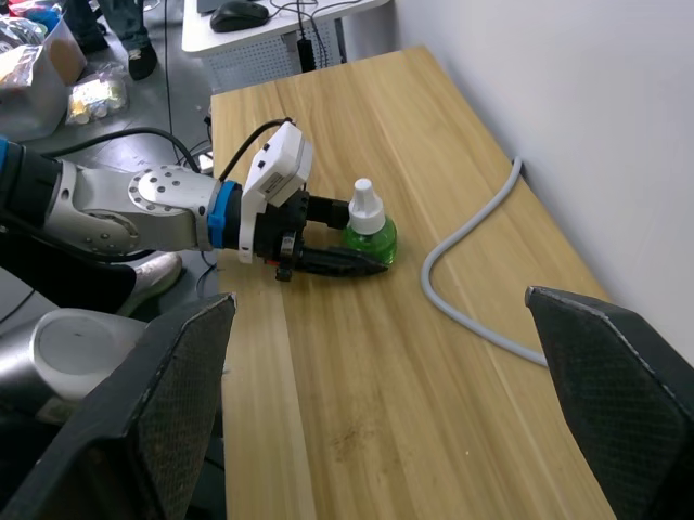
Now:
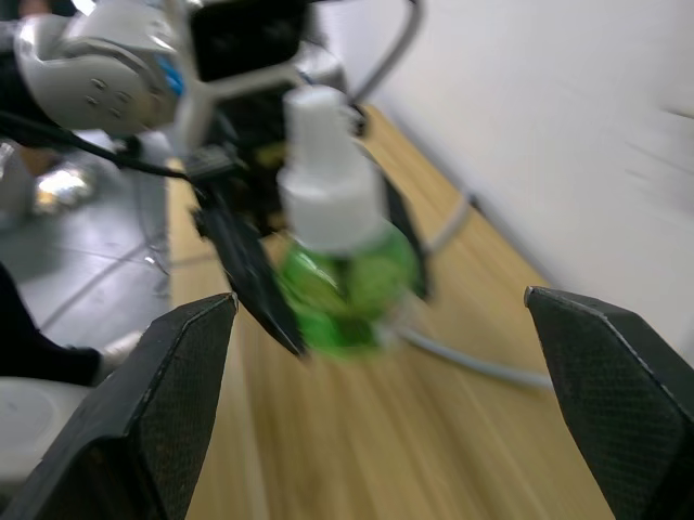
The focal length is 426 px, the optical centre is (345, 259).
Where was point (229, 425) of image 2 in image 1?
[273, 376]
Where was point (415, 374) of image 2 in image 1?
[449, 346]
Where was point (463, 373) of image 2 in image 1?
[495, 350]
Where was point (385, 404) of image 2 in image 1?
[418, 372]
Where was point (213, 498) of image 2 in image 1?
[259, 441]
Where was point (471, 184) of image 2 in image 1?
[523, 152]
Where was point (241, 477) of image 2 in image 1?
[284, 424]
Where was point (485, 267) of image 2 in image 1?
[527, 244]
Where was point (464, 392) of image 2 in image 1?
[494, 369]
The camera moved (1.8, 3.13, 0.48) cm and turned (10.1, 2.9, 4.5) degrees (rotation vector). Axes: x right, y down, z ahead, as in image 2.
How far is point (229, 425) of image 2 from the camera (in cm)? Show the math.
Same point in image 1: (273, 376)
Lens distortion: small
Corrected for the turn = (273, 376) rotated by (-10.1, -2.9, -4.5) degrees = (258, 470)
Disparity in y = 470 - 425 = 45 px
Pixels from centre = 470 - 259 = 211 px
Depth = (focal length × move down - pixels from centre × move ahead) / disparity = (426 × 3.13 - 211 × 0.48) / 45 = (1333.38 - 101.28) / 45 = 1232.1 / 45 = 27.4 cm
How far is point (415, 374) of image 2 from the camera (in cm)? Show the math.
Same point in image 1: (449, 346)
Lens distortion: small
Corrected for the turn = (449, 346) rotated by (-10.1, -2.9, -4.5) degrees = (441, 418)
Disparity in y = 418 - 374 = 44 px
Pixels from centre = 418 - 259 = 159 px
Depth = (focal length × move down - pixels from centre × move ahead) / disparity = (426 × 3.13 - 159 × 0.48) / 44 = (1333.38 - 76.32) / 44 = 1257.06 / 44 = 28.6 cm
